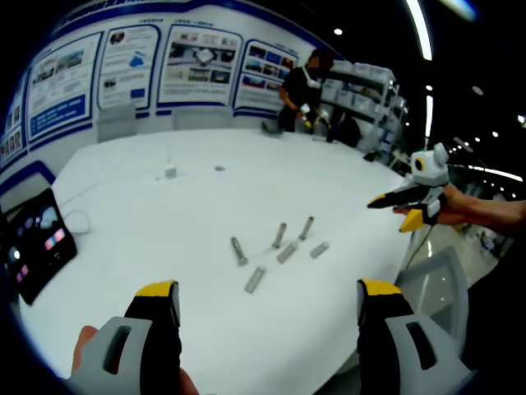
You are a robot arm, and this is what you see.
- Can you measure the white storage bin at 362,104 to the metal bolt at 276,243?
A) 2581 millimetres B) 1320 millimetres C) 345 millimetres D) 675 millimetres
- A
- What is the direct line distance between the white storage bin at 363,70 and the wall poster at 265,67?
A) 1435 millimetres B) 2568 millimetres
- A
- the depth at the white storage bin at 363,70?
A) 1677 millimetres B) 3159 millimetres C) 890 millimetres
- A
